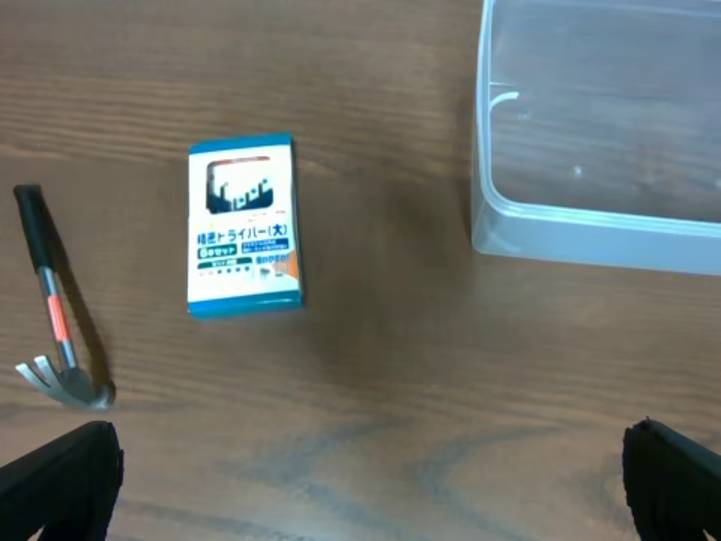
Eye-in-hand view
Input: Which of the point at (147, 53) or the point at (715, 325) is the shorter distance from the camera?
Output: the point at (715, 325)
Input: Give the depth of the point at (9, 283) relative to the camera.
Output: roughly 36.6 cm
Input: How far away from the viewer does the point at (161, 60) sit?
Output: roughly 43.5 cm
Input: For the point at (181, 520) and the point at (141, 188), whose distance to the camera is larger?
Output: the point at (141, 188)
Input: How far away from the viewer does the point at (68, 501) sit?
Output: roughly 8.0 cm
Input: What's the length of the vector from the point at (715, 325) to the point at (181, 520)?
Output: roughly 39.1 cm
